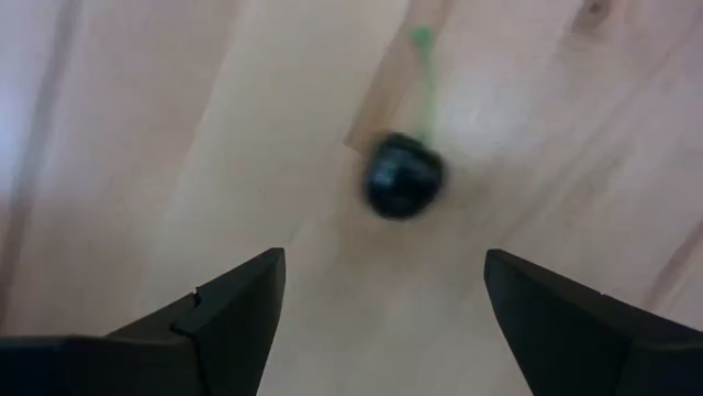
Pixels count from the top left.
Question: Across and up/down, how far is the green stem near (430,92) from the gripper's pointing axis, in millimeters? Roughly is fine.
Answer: To line the gripper up with the green stem near (430,92) in its own frame, it should move 13 mm to the right and 49 mm up.

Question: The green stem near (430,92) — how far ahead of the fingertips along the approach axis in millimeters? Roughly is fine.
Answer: In the pointing direction, the distance still to close between the jaws and the green stem near (430,92) is 18 mm.

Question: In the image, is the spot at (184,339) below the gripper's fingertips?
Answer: Yes.

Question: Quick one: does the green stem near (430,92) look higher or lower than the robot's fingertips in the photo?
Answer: The green stem near (430,92) is higher in the photo.

